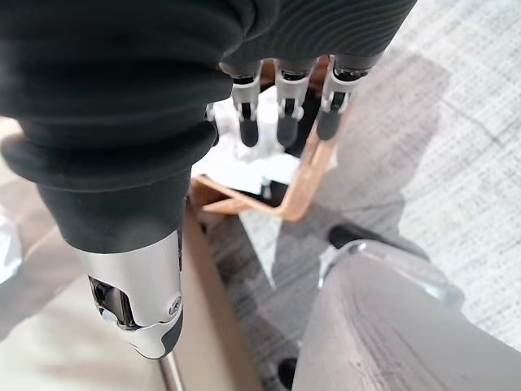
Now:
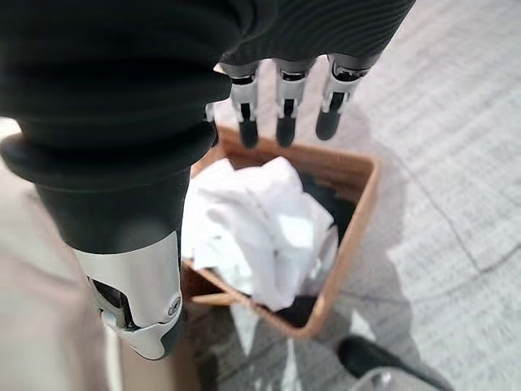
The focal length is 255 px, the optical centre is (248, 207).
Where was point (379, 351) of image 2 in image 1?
[362, 231]
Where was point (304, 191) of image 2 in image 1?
hidden
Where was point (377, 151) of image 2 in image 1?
hidden
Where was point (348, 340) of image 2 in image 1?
[336, 226]
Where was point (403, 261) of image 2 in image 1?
[389, 153]
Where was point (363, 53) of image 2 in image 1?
on the gripper
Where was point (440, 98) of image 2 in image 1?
out of view
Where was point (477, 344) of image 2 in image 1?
[452, 217]
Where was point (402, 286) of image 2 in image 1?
[387, 176]
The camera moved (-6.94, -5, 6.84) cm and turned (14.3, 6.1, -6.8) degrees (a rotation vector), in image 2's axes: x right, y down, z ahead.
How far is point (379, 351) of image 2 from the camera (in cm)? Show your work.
Same point in image 1: (362, 231)
Lens distortion: small
With the camera's turn undone = (362, 231) rotated by (-14.3, -6.1, 6.8) degrees = (329, 308)
Parallax in x = 329 - 379 = -50 px
Pixels from centre = 329 - 248 = 81 px
Depth = (focal length × move right - pixels from centre × move ahead) / parallax = (255 × (-6.94) - 81 × 6.84) / (-50) = (-1769.7 - 554.04) / (-50) = -2323.74 / (-50) = 46.5 cm
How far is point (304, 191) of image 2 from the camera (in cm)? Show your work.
Same point in image 1: hidden, so can't triangulate
Depth ≈ 48.9 cm
